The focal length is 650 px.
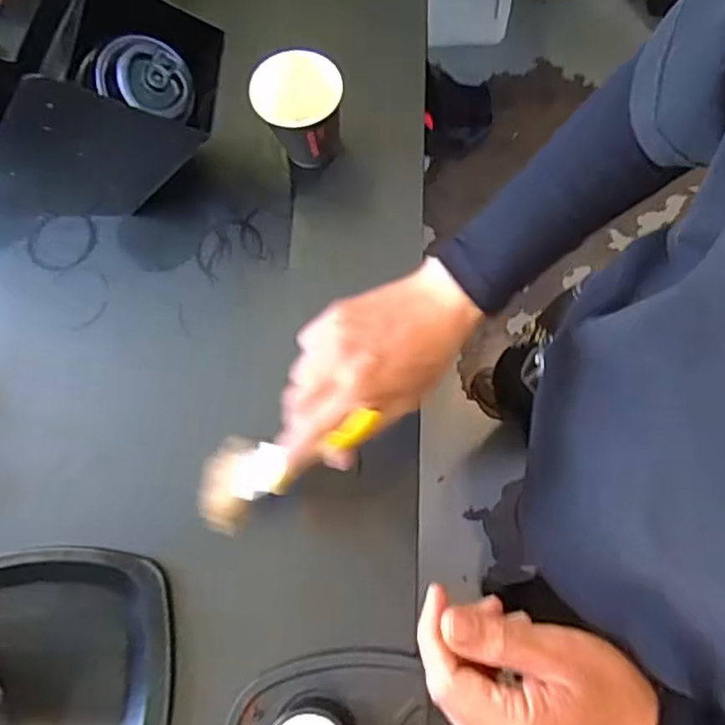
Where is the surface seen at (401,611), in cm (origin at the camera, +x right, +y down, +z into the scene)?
(3.5, 19.2, 55.1)

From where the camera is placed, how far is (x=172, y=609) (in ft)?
1.837

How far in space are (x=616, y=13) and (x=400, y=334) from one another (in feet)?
5.572

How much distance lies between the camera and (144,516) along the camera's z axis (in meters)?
0.567

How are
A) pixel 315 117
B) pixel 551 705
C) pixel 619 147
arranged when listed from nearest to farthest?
pixel 551 705 < pixel 619 147 < pixel 315 117

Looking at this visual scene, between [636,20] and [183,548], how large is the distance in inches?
70.26

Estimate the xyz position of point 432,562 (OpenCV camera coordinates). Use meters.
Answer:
(0.154, 0.402, 1.416)

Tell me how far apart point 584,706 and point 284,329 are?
0.369 m

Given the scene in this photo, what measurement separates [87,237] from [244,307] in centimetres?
17.1

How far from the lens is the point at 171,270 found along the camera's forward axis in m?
0.614

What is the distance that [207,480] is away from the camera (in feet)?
1.729

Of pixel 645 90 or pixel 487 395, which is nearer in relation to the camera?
pixel 645 90

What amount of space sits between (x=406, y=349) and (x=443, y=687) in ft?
0.603

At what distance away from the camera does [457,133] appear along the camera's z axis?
1500mm

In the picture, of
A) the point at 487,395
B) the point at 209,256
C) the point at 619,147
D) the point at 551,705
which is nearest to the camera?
the point at 551,705

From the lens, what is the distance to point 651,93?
0.358 meters

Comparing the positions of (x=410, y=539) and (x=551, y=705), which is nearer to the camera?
(x=551, y=705)

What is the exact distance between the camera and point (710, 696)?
35.7cm

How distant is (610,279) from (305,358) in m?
0.261

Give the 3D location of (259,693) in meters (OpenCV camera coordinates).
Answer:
(-0.073, 0.240, 0.538)

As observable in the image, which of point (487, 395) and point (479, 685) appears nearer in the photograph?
point (479, 685)

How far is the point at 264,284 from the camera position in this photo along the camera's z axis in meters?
0.605

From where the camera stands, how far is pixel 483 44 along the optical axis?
1.659m
